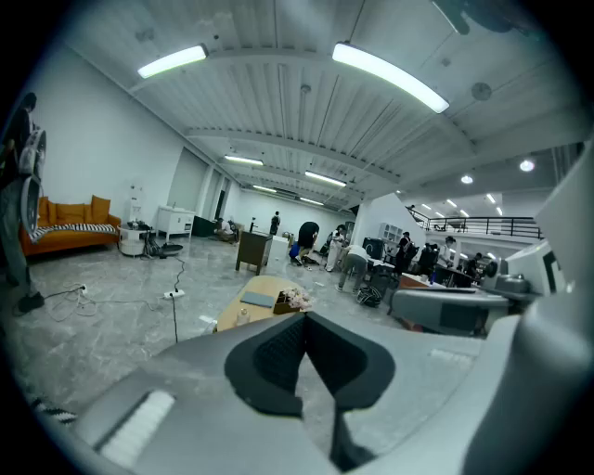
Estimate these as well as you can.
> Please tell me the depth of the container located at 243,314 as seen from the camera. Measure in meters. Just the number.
0.61
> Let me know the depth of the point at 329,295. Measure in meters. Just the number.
2.31
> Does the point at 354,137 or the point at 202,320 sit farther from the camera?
point at 354,137
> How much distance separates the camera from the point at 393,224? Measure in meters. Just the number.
4.61
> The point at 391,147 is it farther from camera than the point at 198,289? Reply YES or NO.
YES
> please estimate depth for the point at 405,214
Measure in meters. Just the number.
4.62
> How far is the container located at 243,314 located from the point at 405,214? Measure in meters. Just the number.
6.04
